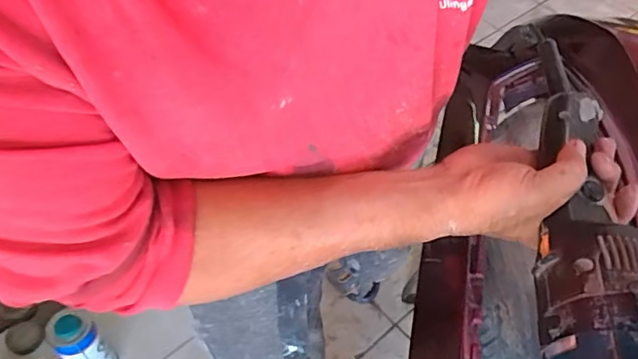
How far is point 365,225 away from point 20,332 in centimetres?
125.7

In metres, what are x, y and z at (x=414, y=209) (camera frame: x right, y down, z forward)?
(0.069, 0.022, 0.400)

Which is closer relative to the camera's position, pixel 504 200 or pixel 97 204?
pixel 97 204

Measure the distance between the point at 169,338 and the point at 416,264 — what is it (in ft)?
2.049

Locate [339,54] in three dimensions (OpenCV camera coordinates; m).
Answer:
(0.012, -0.070, 0.318)

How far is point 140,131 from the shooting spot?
30.2 cm

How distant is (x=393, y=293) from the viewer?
1.406m

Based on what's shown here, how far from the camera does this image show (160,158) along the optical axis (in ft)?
1.103

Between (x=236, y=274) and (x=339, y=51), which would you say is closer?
(x=339, y=51)

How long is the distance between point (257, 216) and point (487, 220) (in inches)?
6.30

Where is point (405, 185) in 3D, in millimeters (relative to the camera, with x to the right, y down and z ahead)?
(65, 4, 414)

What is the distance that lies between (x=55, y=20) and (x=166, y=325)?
1.275 meters

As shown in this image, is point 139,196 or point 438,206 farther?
point 438,206

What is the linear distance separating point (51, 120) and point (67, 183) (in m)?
0.042

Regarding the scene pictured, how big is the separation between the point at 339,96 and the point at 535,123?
0.406 m

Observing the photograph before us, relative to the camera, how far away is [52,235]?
0.318m

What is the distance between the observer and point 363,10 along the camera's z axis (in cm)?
29.6

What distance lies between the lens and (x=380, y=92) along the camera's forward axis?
1.225 ft

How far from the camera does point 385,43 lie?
33.1 cm

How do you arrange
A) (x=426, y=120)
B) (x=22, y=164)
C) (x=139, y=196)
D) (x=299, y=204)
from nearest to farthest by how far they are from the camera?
1. (x=22, y=164)
2. (x=139, y=196)
3. (x=299, y=204)
4. (x=426, y=120)

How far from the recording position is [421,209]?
0.400 meters

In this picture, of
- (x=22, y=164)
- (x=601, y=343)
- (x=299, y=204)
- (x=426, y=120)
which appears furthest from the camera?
(x=426, y=120)

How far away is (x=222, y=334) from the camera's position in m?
0.647
